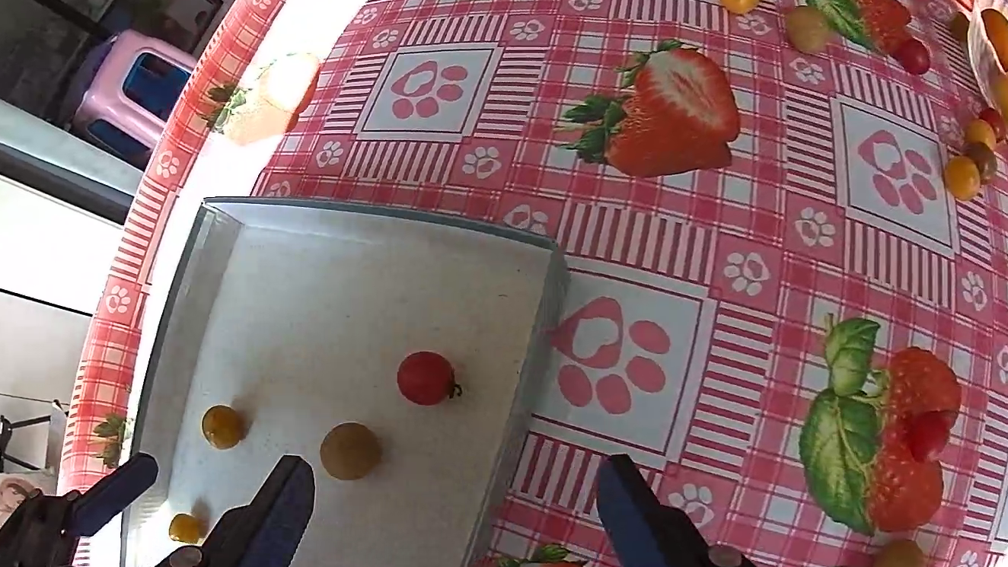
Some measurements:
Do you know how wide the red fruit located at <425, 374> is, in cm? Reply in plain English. Side to side, the width of the red fruit located at <425, 374> is about 2 cm.
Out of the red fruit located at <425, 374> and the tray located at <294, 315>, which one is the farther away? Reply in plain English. Of the red fruit located at <425, 374> and the tray located at <294, 315>, the more remote from the camera is the tray.
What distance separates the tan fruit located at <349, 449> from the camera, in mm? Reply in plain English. The tan fruit located at <349, 449> lies at roughly 186 mm from the camera.
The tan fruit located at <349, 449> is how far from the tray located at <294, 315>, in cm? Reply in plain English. The Euclidean distance from the tray located at <294, 315> to the tan fruit located at <349, 449> measures 9 cm.
